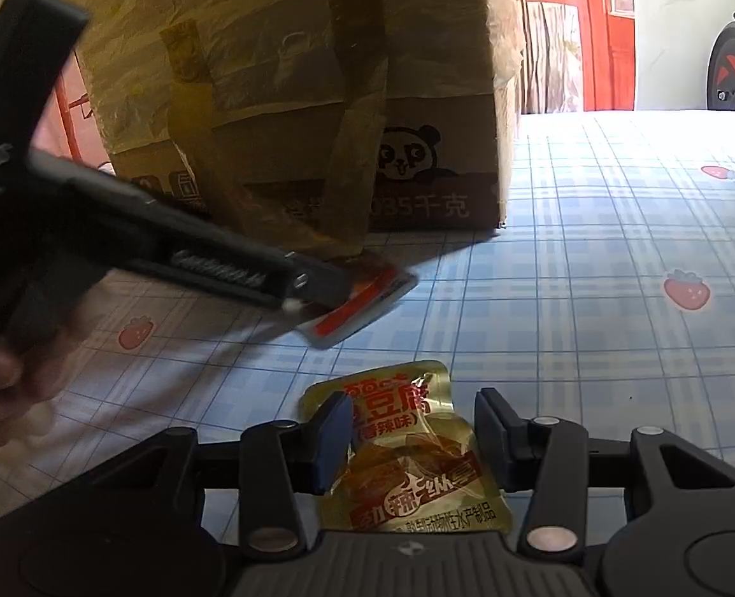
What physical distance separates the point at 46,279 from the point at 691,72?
69.75 inches

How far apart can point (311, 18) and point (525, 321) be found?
18.0 centimetres

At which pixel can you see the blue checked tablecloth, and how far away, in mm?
(701,258), 203 mm

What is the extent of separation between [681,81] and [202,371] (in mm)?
1707

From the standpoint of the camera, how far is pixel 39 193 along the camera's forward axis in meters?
0.11

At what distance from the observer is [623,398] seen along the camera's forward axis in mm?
154

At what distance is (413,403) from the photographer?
133mm

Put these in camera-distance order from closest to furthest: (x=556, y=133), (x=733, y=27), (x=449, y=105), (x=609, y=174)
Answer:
1. (x=449, y=105)
2. (x=609, y=174)
3. (x=556, y=133)
4. (x=733, y=27)

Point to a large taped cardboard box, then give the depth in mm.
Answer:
(313, 73), 229 mm

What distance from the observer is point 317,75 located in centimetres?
22.9

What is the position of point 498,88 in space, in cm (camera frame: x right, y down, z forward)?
(6.3, -10.3, 21.2)

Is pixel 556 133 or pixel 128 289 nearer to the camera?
pixel 128 289

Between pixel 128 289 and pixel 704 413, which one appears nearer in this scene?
pixel 704 413

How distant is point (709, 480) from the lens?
0.06 meters

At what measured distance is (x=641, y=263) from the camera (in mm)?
211

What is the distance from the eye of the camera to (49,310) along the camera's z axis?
0.448 feet

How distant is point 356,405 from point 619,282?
146 millimetres

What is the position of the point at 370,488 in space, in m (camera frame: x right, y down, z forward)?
(0.000, 0.048, 0.115)

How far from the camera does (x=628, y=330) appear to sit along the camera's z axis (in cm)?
17.9

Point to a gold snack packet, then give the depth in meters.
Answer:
(409,461), 0.118 meters
